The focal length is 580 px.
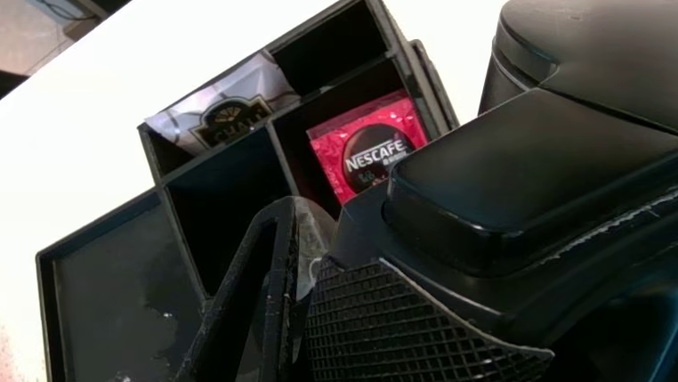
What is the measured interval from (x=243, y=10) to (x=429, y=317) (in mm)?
454

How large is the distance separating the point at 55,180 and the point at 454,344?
0.536 meters

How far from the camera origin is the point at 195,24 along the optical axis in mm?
511

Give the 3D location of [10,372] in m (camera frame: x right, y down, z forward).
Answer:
(-0.287, 0.158, 0.477)

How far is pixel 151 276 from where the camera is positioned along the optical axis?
446 millimetres

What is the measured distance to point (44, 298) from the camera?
18.44 inches

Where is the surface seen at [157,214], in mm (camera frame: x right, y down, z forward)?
(-148, 19, 464)

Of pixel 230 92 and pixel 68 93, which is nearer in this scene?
pixel 230 92

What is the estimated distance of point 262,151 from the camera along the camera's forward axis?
1.182 feet

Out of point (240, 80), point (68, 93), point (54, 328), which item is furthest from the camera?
point (68, 93)

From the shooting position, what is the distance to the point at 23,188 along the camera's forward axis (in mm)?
548

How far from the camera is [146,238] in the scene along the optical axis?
46.1cm

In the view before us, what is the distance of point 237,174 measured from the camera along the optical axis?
1.216ft

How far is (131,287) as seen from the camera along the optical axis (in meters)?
0.451

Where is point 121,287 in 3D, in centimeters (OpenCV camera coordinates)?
(-17.6, 7.8, 45.5)

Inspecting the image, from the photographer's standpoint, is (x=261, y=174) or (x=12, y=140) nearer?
(x=261, y=174)

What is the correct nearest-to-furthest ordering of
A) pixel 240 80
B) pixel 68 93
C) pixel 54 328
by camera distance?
pixel 240 80 < pixel 54 328 < pixel 68 93

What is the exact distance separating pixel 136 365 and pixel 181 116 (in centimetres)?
19.8

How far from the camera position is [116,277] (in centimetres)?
46.0

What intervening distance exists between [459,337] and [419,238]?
0.050ft

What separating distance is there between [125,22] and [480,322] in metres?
0.556

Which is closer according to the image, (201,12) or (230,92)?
(230,92)

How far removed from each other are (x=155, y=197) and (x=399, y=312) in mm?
414
